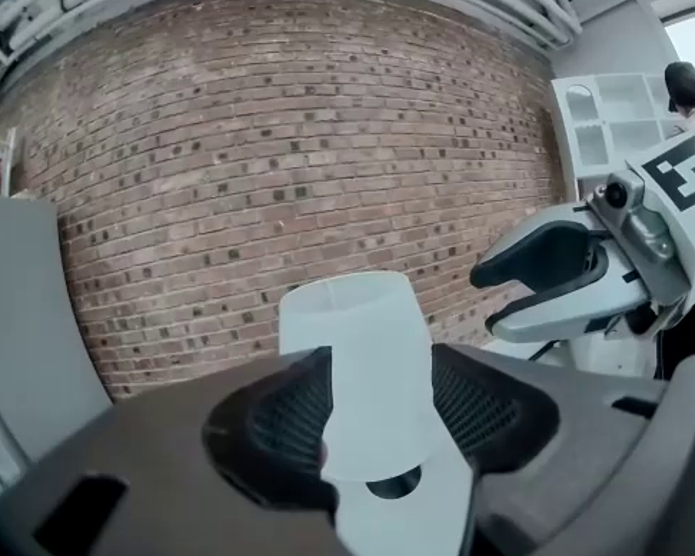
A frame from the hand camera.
[INFO] distance from camera to the spot at pixel 395,160: 79.0 centimeters
[INFO] the spot at pixel 451,207 depth value: 88.4 centimeters
[INFO] measured depth of the spot at pixel 375,236: 84.1 centimeters
[INFO] distance the spot at pixel 283,153 to the spot at pixel 375,236: 47.4 centimeters
[INFO] 3D distance between the spot at pixel 395,160 and the spot at pixel 561,123: 117.8 centimeters
